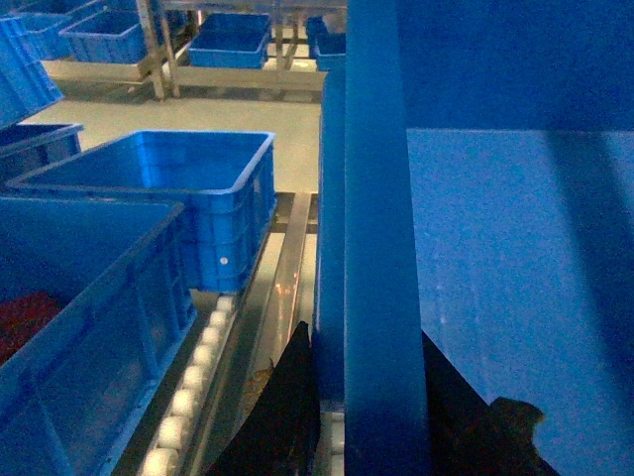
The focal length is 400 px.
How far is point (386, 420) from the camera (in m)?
0.07
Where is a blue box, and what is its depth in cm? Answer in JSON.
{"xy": [165, 161], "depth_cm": 90.0}
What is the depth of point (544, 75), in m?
0.26
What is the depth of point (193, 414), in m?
0.43
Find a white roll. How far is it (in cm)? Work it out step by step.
Location: (161, 460)
Edges: (144, 462), (176, 462)
Span in the image = 176 − 144 = 32 px
Actual span ≈ 2.9 cm
Distance = focal length × actual span / span in the image = 400 × 2.9 / 32 = 36.2 cm
